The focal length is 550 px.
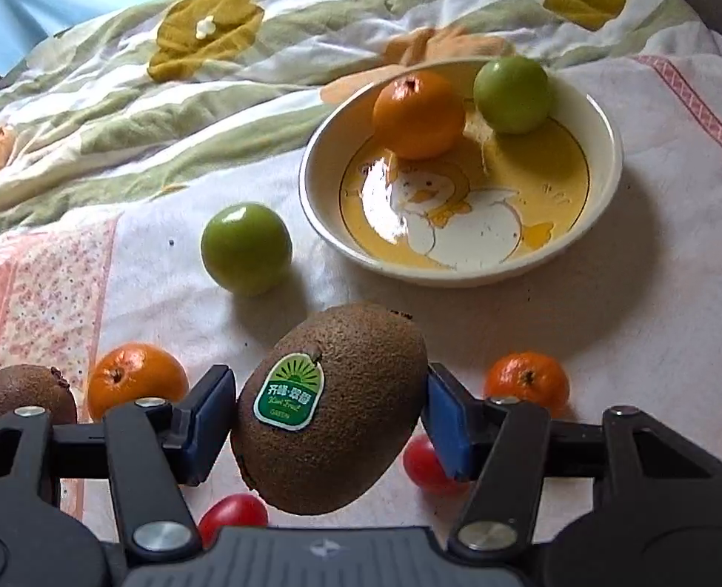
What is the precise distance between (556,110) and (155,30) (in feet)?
3.136

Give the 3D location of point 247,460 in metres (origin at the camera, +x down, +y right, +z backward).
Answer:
(0.040, -0.026, -0.125)

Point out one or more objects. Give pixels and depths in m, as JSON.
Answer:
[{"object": "kiwi", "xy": [352, 442], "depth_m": 0.120}]

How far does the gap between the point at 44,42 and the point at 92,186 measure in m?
0.699

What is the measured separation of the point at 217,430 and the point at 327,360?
3.0 centimetres

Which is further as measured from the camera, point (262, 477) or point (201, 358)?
point (201, 358)

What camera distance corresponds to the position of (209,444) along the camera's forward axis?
10.7 cm

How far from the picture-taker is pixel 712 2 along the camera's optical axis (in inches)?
31.93

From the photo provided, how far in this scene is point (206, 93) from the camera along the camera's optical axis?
0.832 m

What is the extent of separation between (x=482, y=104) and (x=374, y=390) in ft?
0.904

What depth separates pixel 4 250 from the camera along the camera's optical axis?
474mm

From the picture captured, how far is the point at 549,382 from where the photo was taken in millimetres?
234

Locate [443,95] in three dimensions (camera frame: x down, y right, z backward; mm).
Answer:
(-125, 54, -334)

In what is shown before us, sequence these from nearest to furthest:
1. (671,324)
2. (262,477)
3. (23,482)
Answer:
1. (23,482)
2. (262,477)
3. (671,324)

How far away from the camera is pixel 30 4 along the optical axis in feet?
4.138

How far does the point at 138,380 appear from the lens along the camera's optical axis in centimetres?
27.2

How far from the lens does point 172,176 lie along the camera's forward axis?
2.499 ft

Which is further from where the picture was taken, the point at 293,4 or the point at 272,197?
the point at 293,4
